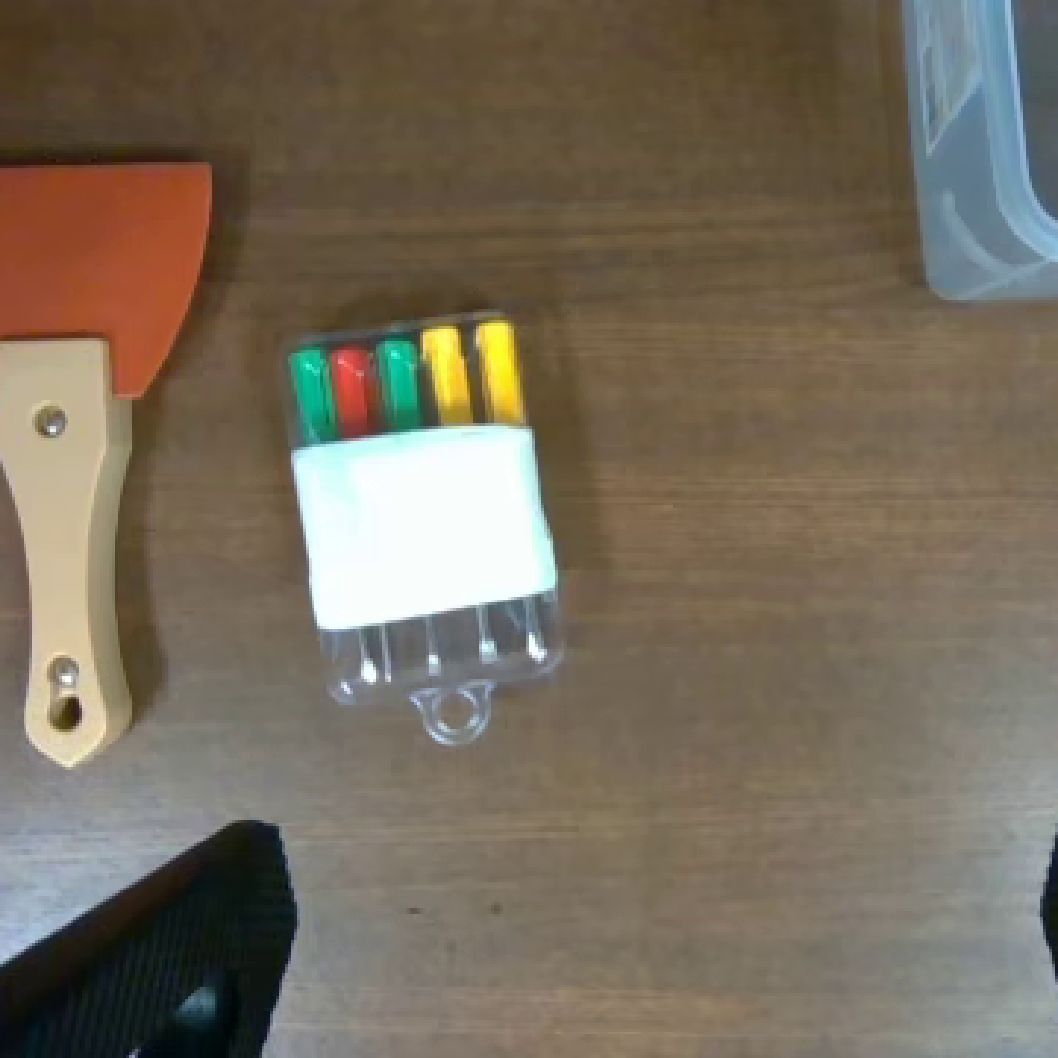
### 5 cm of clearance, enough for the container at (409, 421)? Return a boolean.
False

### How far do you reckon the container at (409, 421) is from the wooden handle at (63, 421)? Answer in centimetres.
About 10 cm

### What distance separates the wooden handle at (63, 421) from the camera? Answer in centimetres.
About 29 cm

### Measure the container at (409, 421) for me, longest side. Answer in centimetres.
About 13 cm

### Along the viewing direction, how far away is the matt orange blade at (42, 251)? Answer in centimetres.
About 28 cm

